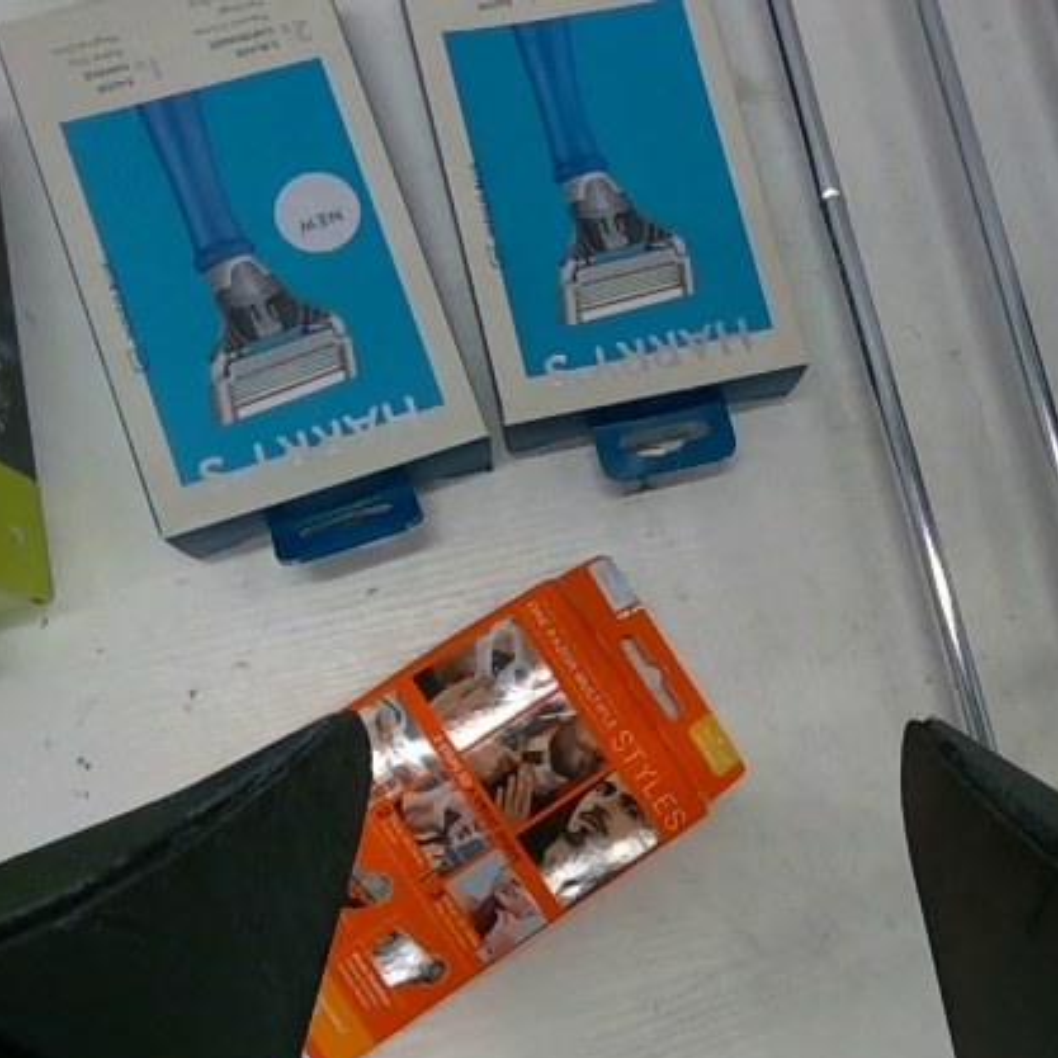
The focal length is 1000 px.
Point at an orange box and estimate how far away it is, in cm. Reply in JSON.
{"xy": [551, 747], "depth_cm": 33.6}
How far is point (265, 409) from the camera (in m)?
0.330
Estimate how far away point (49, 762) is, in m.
0.341
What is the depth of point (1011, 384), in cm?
40.1
